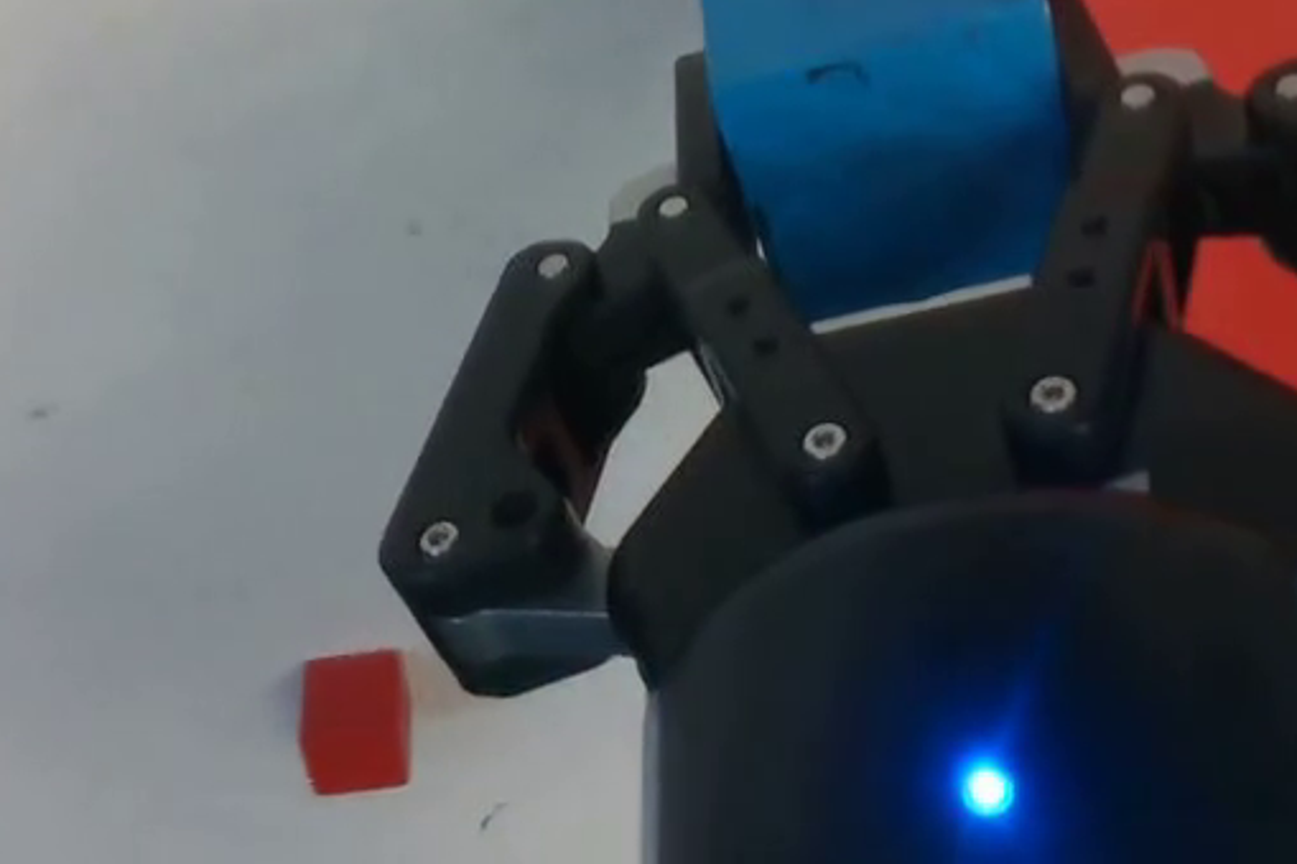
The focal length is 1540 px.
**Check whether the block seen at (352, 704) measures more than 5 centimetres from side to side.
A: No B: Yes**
A

